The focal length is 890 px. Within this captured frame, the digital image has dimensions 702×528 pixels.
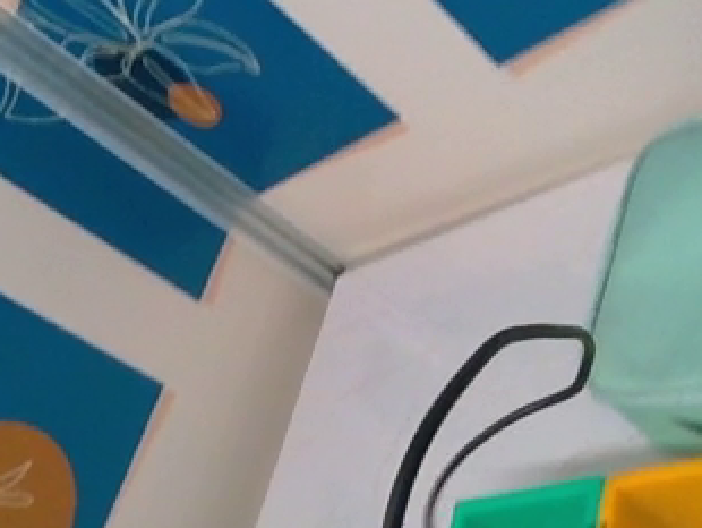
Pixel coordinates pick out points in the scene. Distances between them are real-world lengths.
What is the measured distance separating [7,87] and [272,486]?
494 millimetres

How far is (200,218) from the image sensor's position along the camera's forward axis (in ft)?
3.456

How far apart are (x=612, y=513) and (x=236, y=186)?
2.206 feet

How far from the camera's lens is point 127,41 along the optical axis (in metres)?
0.914

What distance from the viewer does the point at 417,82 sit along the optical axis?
841 mm

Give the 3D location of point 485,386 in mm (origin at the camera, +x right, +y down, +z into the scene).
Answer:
(118, 107, 769)

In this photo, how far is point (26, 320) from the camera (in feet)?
2.918

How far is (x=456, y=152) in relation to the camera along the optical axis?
2.957 ft

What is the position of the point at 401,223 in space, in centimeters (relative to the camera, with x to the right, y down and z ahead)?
(5.8, -4.5, 102.6)

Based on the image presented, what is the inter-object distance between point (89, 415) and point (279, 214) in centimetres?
33.8

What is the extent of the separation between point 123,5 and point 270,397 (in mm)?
455

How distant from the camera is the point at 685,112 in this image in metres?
0.771

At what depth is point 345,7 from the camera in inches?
31.37

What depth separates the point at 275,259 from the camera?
1.109 m

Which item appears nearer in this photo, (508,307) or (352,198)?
(508,307)

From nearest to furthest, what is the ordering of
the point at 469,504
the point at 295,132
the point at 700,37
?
the point at 469,504
the point at 700,37
the point at 295,132

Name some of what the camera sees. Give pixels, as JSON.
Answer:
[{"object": "black cable", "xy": [422, 440]}]
